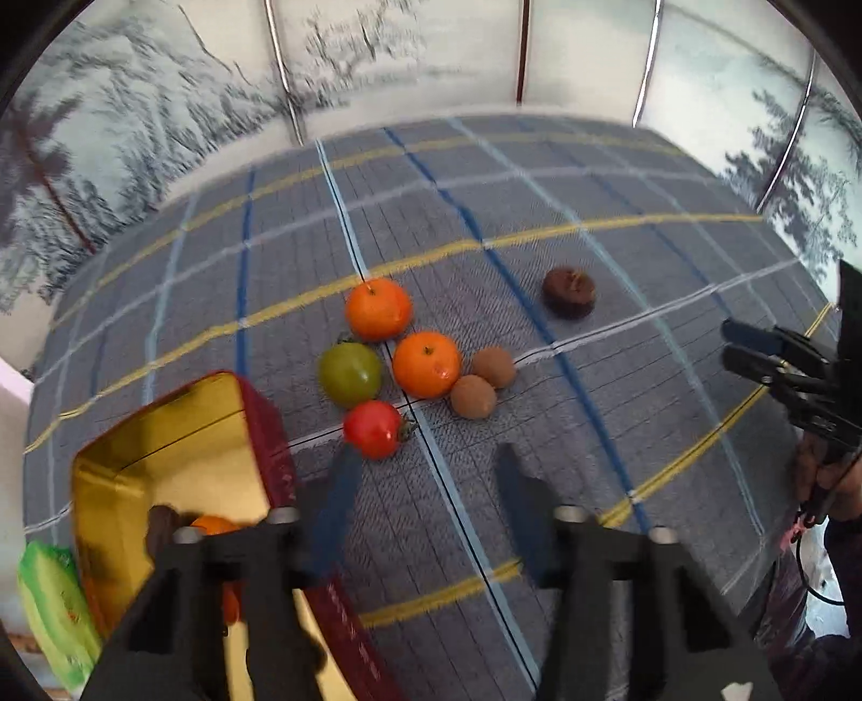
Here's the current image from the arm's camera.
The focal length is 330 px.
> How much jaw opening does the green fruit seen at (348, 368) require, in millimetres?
36 millimetres.
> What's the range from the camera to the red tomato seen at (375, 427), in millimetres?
163 millimetres.
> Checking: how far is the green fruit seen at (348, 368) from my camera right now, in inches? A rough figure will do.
7 inches.
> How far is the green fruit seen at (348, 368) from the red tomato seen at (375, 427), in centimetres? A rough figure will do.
3 centimetres.
